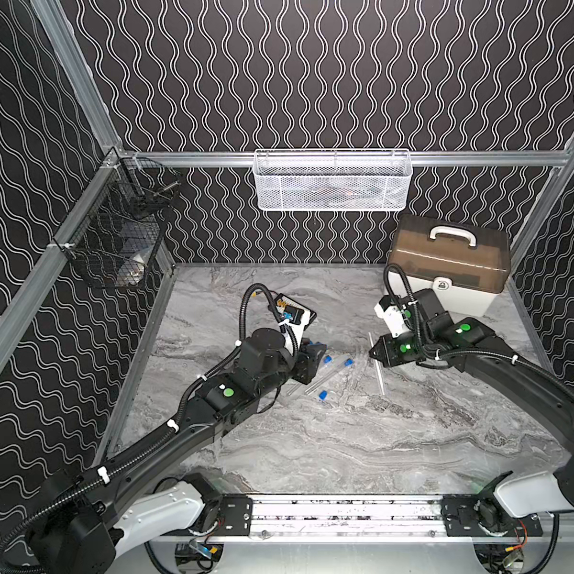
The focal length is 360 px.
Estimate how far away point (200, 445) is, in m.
0.519
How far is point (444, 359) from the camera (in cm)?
58.5
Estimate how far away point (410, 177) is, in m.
0.875
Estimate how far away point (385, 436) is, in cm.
87.0
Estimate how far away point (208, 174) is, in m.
1.022
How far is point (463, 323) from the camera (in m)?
0.601
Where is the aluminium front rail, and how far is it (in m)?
(272, 518), 0.772 m
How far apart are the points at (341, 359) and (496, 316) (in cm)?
51.1
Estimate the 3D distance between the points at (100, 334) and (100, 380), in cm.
11.7
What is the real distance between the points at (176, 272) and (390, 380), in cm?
80.4
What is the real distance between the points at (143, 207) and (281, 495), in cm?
79.0
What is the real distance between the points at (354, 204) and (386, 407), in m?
0.529
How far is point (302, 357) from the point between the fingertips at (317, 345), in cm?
10.8
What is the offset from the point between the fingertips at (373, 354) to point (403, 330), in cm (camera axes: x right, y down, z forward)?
4.9, -6.2, -8.7
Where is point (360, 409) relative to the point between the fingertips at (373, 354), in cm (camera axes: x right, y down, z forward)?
-1.9, 15.5, 9.2
